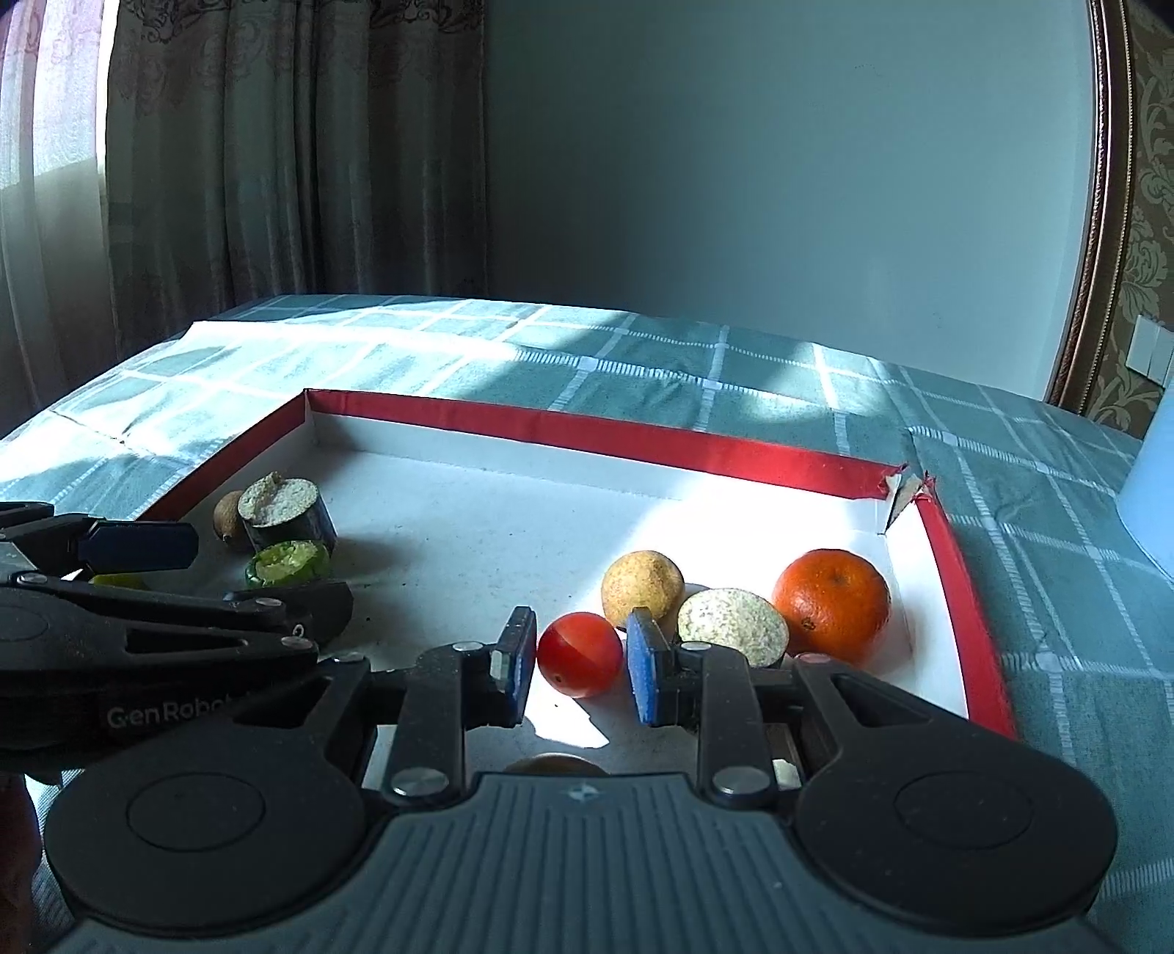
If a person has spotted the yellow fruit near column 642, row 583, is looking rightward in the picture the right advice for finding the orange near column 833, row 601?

yes

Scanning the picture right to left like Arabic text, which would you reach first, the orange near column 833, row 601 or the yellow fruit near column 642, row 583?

the orange

